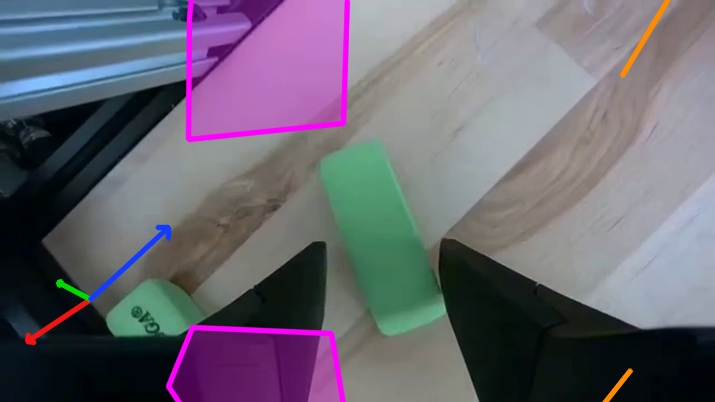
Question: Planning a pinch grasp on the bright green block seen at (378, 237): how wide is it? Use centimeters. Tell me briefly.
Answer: 2.0 cm or so.

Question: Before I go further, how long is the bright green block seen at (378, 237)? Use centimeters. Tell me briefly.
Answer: Around 5.4 cm, longest side.

